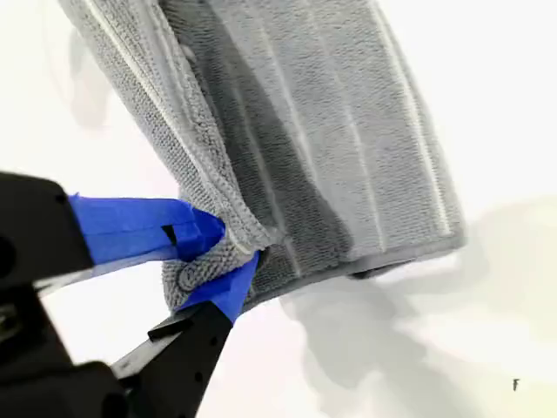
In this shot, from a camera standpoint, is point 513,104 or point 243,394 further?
point 243,394

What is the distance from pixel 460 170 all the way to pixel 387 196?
0.114 ft

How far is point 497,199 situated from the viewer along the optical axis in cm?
16.7

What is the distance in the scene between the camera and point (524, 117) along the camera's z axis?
0.508 feet

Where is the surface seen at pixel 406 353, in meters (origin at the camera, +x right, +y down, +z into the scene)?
(0.063, 0.074, 0.200)

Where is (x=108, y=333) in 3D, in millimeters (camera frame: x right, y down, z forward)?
(-125, 90, 284)

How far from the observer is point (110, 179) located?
0.826 feet

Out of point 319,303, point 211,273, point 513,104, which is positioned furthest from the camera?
point 319,303

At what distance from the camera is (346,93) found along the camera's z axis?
163mm

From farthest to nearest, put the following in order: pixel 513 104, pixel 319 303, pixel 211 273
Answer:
pixel 319 303
pixel 513 104
pixel 211 273

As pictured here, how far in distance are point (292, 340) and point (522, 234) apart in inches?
5.12

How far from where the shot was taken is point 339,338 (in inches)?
8.42

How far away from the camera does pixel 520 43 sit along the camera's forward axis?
0.15 m

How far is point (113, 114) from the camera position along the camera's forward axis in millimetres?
237

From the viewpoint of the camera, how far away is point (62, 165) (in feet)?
0.88

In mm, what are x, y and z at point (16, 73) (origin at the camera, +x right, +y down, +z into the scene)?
(-179, -91, 265)

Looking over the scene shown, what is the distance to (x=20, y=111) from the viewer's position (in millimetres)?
274

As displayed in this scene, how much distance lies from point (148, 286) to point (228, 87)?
5.68 inches

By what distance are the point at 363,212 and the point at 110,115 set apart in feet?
0.54

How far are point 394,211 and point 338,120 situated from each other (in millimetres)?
45

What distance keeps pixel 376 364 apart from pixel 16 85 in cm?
29.0

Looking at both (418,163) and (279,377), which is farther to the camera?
(279,377)

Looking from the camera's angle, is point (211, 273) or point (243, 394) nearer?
point (211, 273)
